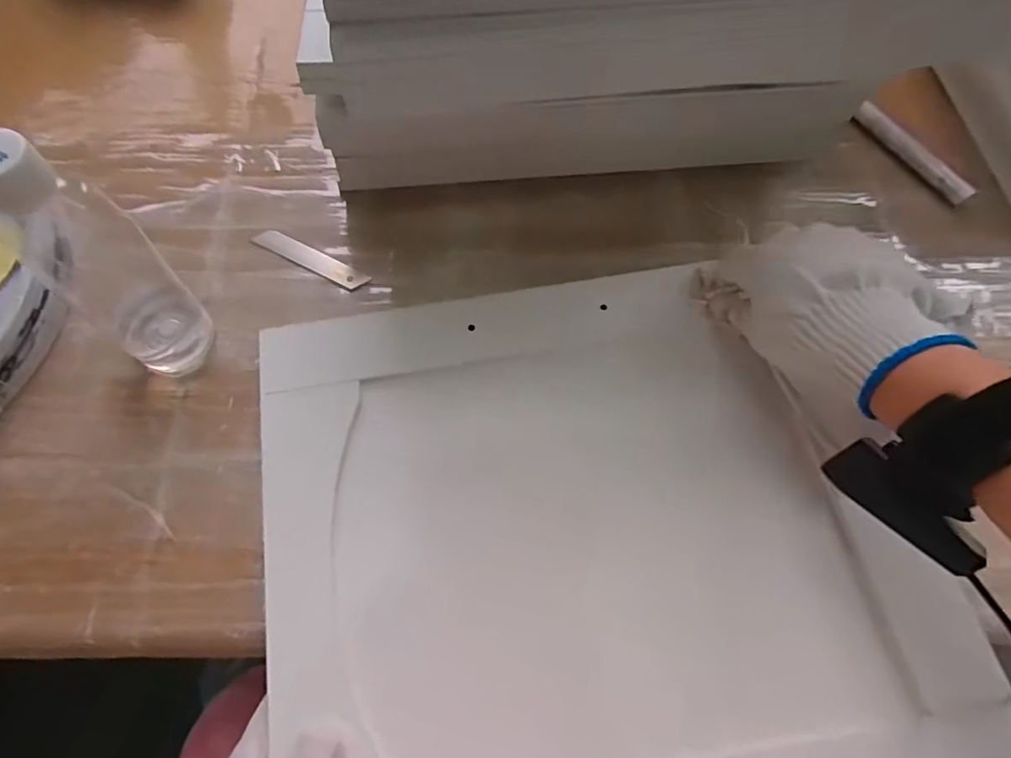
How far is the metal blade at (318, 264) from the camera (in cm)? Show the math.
Opposite edges: (260, 233), (364, 286)
Actual size ≈ 9.0 cm
Apparent size = √((364 - 260)² + (286 - 233)²) = 117 px
Focal length ≈ 570 px
Distance = focal length · actual size / apparent size = 570 · 9.0 / 117 = 43.8 cm
